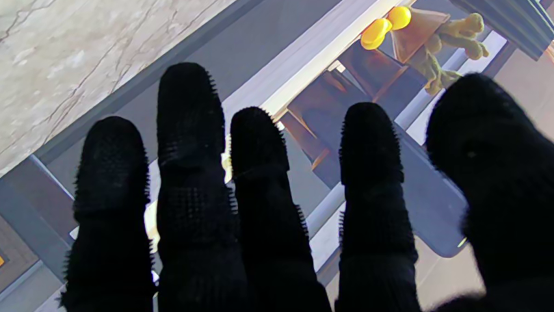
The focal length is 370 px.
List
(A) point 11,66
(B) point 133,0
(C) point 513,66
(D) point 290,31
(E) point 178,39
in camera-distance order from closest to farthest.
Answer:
(A) point 11,66 → (B) point 133,0 → (E) point 178,39 → (D) point 290,31 → (C) point 513,66

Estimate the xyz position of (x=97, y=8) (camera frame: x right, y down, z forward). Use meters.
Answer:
(-0.116, -0.095, 0.235)

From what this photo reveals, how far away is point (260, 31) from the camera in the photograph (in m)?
0.442

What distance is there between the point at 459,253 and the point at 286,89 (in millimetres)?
272

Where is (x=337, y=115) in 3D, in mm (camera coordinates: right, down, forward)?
(71, -49, 439)

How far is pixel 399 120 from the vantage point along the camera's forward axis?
45.3cm

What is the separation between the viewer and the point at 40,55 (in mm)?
230

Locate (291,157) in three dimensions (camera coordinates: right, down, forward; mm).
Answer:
(16, 0, 415)

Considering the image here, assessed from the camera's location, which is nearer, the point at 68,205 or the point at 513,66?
the point at 68,205

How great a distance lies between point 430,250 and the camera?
42.0cm

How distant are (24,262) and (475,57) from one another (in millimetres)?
573

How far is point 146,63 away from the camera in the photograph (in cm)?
39.0

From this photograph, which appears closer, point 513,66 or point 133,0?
point 133,0

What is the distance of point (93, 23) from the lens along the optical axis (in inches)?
9.66

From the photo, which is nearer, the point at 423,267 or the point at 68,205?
the point at 68,205

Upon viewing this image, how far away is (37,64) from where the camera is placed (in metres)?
0.237

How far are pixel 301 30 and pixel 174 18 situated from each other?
171mm

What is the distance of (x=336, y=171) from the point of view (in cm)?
42.2

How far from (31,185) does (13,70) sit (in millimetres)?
177

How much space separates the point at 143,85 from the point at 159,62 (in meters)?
0.032

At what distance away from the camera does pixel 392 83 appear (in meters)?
0.464

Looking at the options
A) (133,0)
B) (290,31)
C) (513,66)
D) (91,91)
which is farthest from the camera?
(513,66)

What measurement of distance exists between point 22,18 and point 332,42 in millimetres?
344
